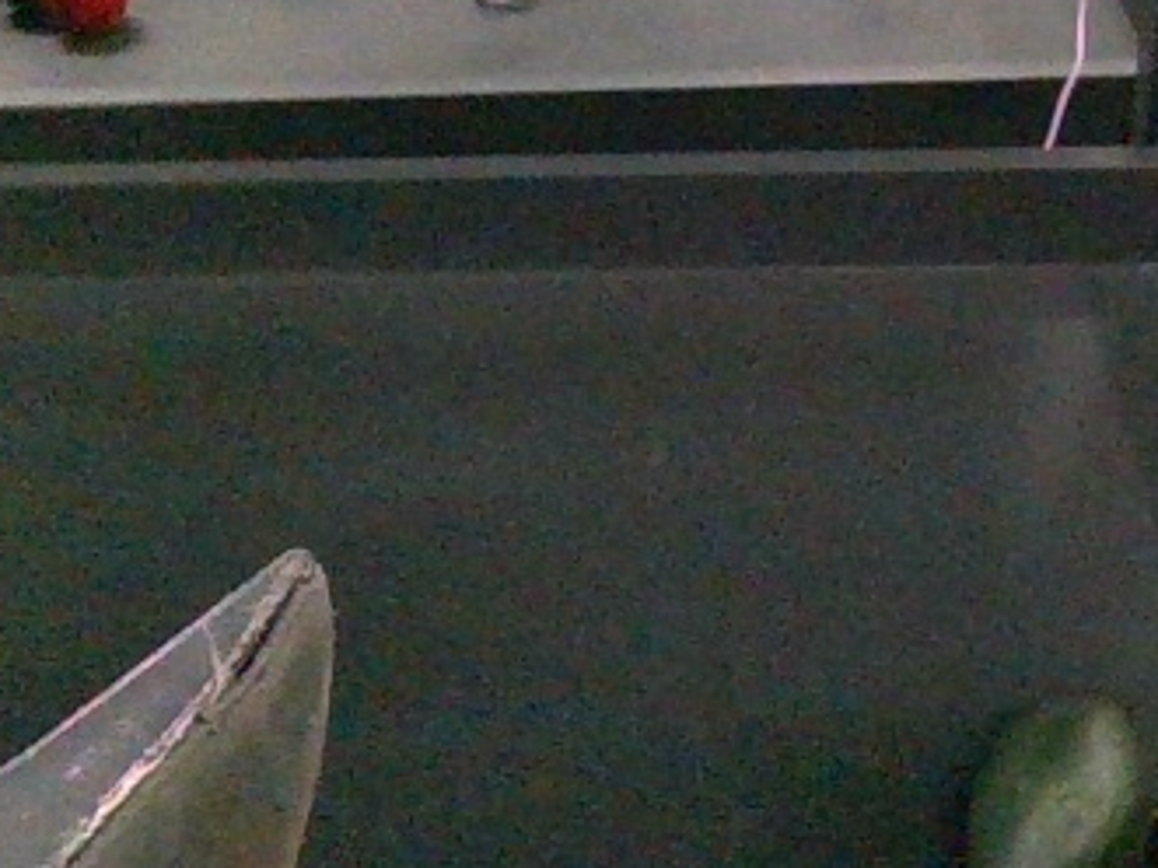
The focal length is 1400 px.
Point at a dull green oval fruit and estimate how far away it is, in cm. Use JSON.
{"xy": [1054, 789], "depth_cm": 49.7}
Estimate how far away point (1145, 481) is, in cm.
71.0
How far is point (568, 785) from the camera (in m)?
0.56
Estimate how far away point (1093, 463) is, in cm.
72.1
